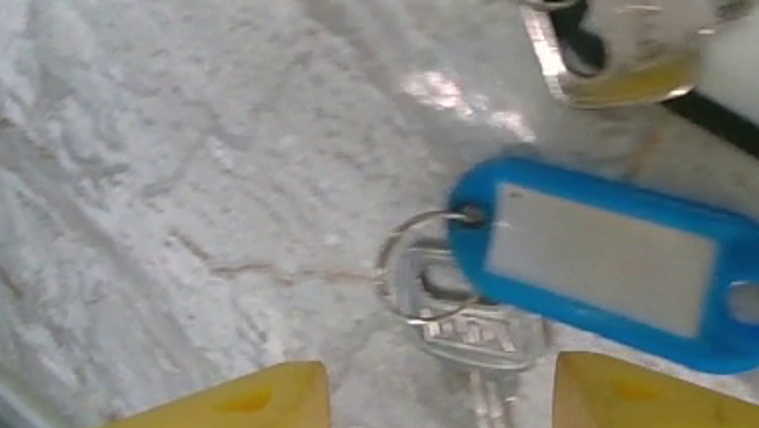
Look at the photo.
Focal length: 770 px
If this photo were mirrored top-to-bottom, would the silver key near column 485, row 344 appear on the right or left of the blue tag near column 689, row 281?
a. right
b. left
b.
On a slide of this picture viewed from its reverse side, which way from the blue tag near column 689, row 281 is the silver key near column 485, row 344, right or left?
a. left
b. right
b.
